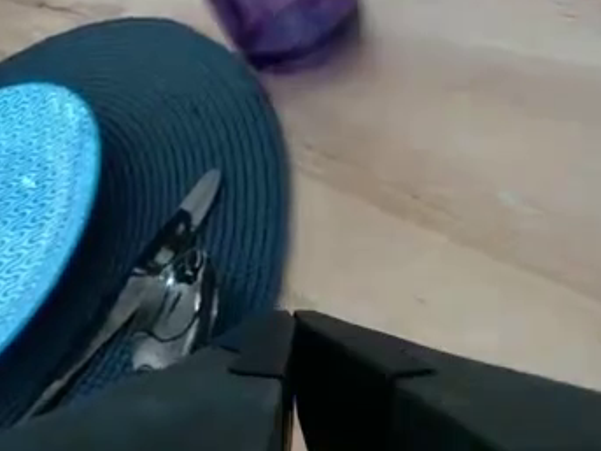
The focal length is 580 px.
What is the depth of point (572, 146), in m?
0.223
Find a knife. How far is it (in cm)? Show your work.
Position in the image: (172, 239)
Opposite edges: (55, 402), (220, 175)
Apparent span = √((220 - 55)² + (402 - 175)²) = 281 px
Actual span ≈ 12.6 cm
Distance = focal length × actual span / apparent span = 580 × 12.6 / 281 = 26.0 cm
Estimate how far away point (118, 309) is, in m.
0.253
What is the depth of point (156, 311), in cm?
24.0
